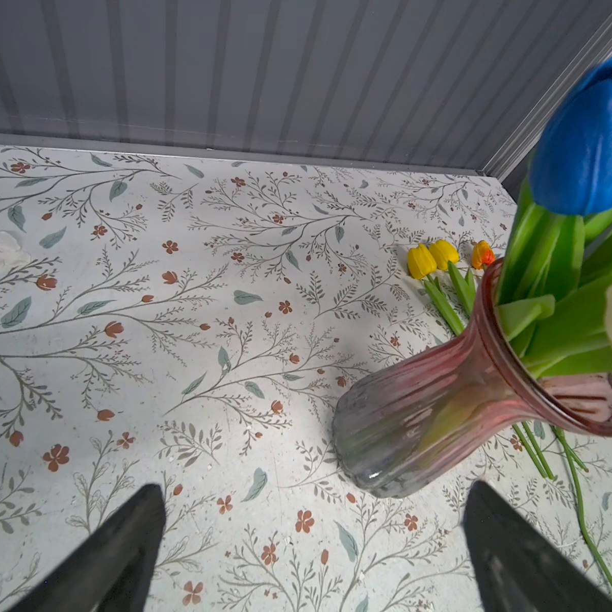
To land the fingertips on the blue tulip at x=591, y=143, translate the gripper eighty-eight millimetres right, eighty-two millimetres up and fifty-six millimetres forward.
